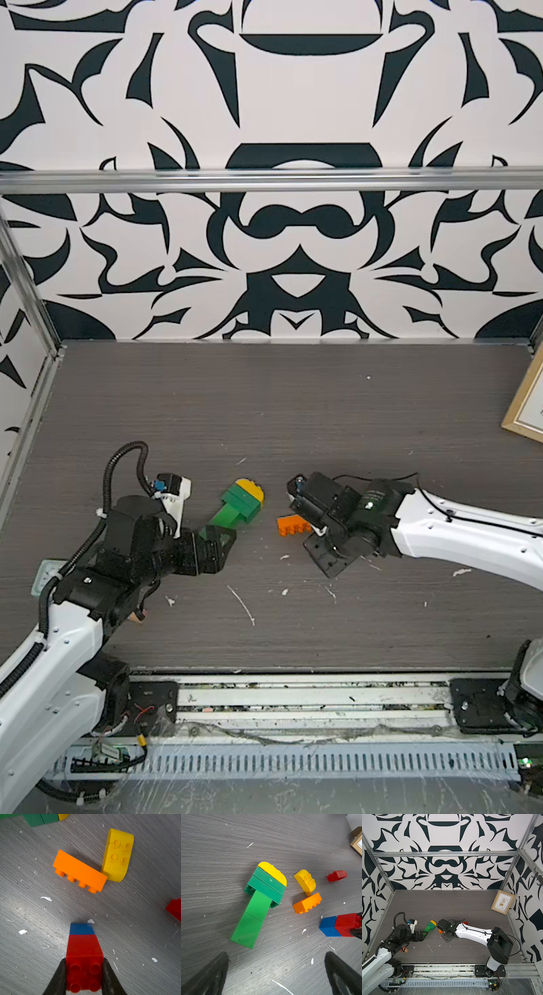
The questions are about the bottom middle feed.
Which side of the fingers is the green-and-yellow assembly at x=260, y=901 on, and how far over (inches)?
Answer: left: 0.9 inches
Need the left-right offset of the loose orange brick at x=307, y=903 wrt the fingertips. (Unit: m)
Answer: right: 0.068 metres
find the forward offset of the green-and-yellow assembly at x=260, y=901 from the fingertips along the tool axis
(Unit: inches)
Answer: 3.1 inches
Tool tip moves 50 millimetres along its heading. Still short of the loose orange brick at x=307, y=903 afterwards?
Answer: yes
